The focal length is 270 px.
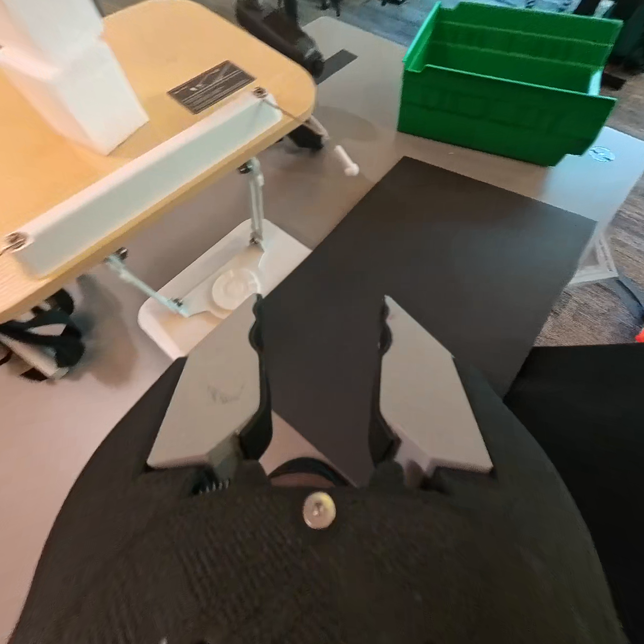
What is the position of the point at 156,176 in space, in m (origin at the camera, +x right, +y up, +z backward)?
(-0.113, 0.098, -0.183)

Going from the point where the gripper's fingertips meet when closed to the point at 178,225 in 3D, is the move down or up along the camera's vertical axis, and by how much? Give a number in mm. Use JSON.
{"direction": "up", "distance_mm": 132}

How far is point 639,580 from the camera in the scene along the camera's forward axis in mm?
137

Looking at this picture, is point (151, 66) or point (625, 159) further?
point (625, 159)

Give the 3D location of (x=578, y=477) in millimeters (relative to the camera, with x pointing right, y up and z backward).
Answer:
(186, -113, -196)

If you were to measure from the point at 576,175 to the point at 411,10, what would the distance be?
9.812 ft

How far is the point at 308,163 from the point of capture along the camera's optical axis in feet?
1.513

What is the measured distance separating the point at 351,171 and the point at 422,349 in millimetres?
436

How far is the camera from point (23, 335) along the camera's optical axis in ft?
0.932

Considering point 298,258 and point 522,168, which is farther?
point 522,168

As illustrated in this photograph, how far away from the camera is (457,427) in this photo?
6.9cm

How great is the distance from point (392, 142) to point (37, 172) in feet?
1.572

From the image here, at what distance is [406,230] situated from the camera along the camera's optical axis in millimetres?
385

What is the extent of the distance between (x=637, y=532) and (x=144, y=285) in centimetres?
38.2

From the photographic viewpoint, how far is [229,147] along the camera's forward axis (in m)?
0.209

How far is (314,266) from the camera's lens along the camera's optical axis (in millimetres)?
369

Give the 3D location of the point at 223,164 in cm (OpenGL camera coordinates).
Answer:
(-7.7, 12.3, -21.1)

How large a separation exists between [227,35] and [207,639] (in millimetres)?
409

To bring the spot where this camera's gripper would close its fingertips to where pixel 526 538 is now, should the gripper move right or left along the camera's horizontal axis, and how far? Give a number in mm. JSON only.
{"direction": "right", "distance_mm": 38}

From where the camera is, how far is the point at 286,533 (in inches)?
1.85

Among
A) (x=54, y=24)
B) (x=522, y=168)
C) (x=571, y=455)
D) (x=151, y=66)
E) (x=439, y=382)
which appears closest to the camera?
(x=439, y=382)

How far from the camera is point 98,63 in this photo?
0.180 m

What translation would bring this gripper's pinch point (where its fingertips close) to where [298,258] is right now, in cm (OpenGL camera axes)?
(-3.3, 7.4, -22.7)

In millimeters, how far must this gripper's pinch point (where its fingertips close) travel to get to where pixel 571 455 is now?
235

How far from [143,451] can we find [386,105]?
0.658 meters

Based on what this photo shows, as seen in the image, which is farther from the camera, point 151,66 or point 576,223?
point 576,223

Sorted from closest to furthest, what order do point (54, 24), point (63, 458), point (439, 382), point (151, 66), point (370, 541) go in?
point (370, 541), point (439, 382), point (54, 24), point (151, 66), point (63, 458)
